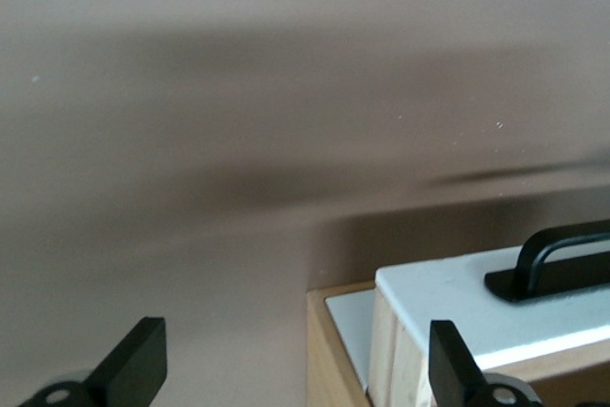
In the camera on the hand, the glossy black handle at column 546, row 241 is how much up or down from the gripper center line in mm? Up: 5 mm
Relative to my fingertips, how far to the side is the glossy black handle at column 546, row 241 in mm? Right: 138 mm
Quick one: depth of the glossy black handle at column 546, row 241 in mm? About 261 mm
